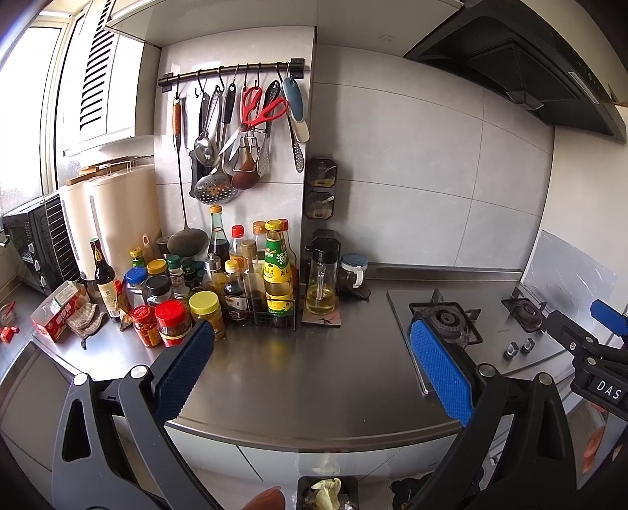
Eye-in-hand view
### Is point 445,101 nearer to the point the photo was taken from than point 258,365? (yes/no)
No

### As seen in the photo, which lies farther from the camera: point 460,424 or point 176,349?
Point 460,424

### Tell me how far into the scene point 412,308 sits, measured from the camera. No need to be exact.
680 millimeters

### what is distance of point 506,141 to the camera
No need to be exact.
627 millimeters

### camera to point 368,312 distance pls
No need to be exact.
676 millimeters

